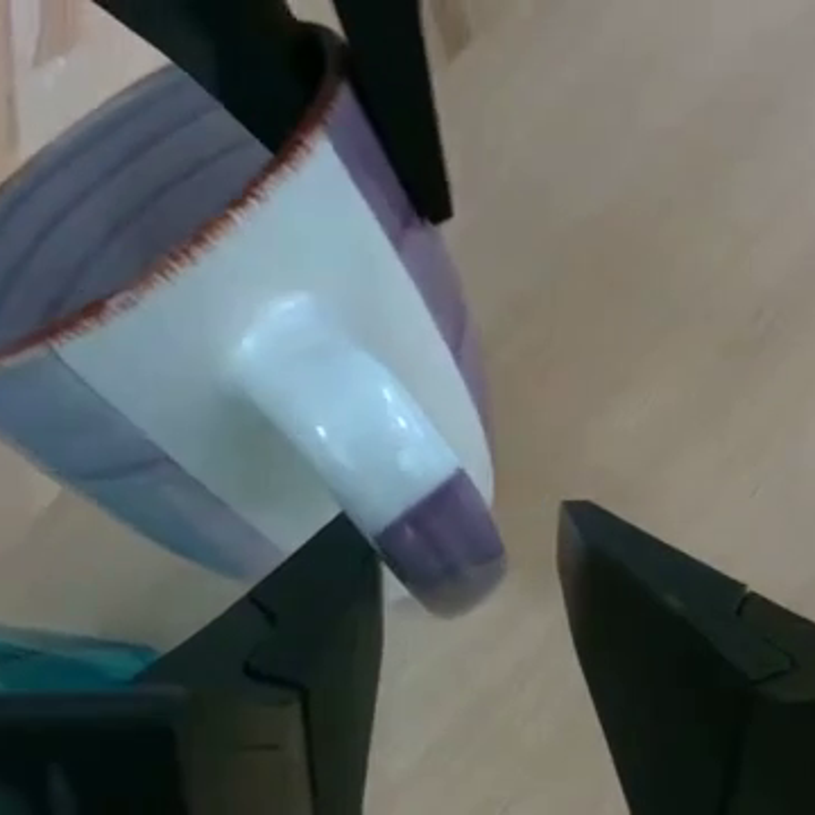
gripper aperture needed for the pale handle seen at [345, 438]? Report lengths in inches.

0.6 inches or so.

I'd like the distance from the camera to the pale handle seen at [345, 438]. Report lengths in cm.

Roughly 9.1 centimetres from the viewpoint.

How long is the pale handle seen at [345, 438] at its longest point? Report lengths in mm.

About 48 millimetres, I think.

